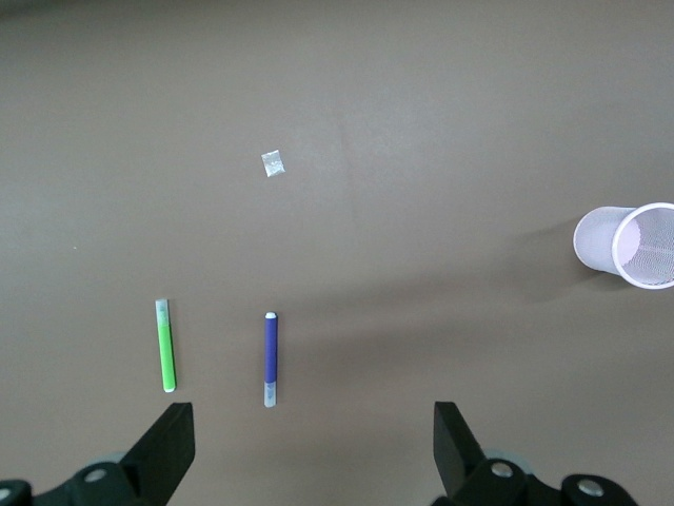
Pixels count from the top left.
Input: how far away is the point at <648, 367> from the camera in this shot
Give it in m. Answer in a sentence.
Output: Along the camera's viewing axis, the point at <648, 367> is 0.531 metres out.
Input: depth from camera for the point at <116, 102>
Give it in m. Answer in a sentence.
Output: From where the picture was taken, the point at <116, 102> is about 0.537 metres away.
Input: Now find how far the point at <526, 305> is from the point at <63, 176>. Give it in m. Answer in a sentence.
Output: A straight line from the point at <63, 176> to the point at <526, 305> would be 0.646 metres long.
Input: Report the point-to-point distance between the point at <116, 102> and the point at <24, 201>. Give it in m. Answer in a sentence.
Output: The Euclidean distance from the point at <116, 102> to the point at <24, 201> measures 0.193 metres.
